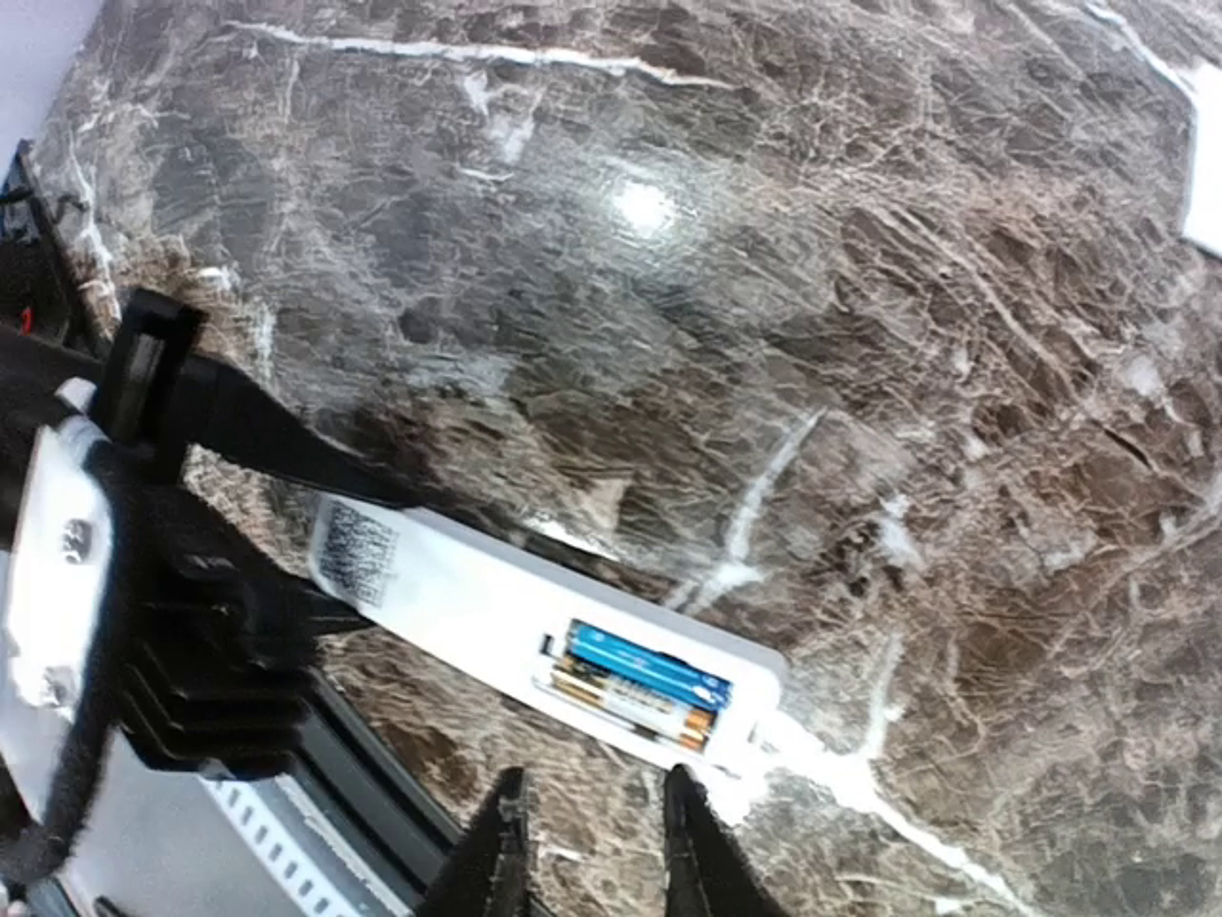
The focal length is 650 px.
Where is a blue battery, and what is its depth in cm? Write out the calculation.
Position in the image: (690, 686)
Endpoints: (569, 634), (727, 701)
Apparent span = √((727 − 569)² + (701 − 634)²) = 172 px
True span ≈ 4.3 cm
Distance = focal length × true span / apparent span = 650 × 4.3 / 172 = 16.2 cm
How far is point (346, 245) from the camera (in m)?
0.217
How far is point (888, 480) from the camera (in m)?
0.152
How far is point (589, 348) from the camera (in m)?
0.182
